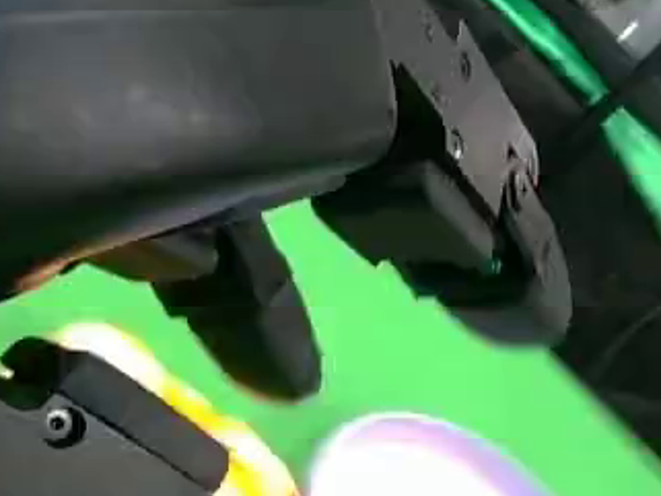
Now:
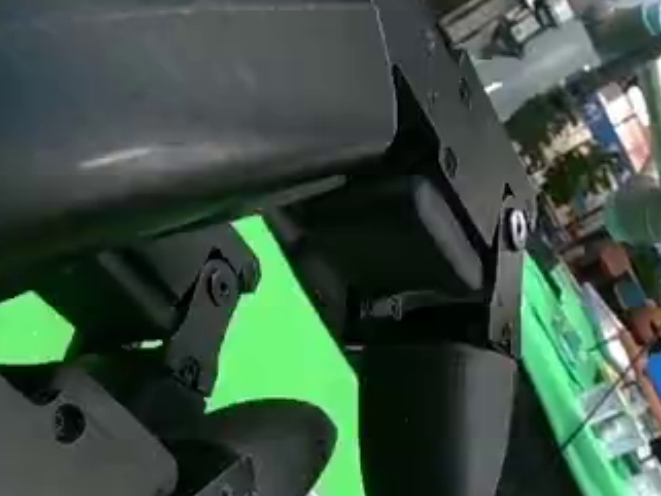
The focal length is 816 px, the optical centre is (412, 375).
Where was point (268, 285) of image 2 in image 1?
hidden
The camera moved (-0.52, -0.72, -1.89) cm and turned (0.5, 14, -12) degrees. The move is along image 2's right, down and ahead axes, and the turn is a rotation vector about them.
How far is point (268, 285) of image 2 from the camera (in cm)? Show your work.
In image 1: hidden, so can't triangulate
Estimated depth ≈ 61.0 cm
